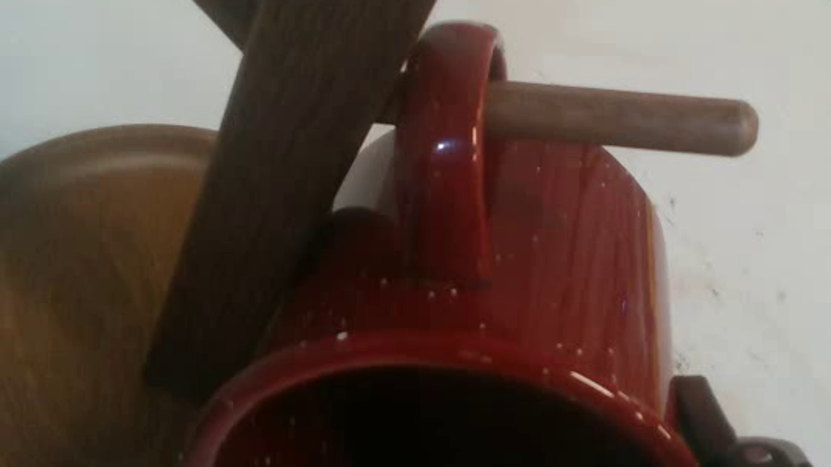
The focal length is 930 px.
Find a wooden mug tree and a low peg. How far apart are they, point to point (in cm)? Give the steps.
Wooden mug tree: pixel (308, 124), depth ~ 15.8 cm
Low peg: pixel (618, 118), depth ~ 16.1 cm
Offset in the image plane ~ 5.3 cm
Depth offset = 16.1 - 15.8 = 0.3 cm
Straight-line distance = sqrt(offset in the image plane**2 + depth offset**2) = sqrt(5.3**2 + 0.3**2) = 5.3 cm
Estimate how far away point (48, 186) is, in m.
0.255
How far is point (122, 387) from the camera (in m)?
0.246
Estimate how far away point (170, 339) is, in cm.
22.6
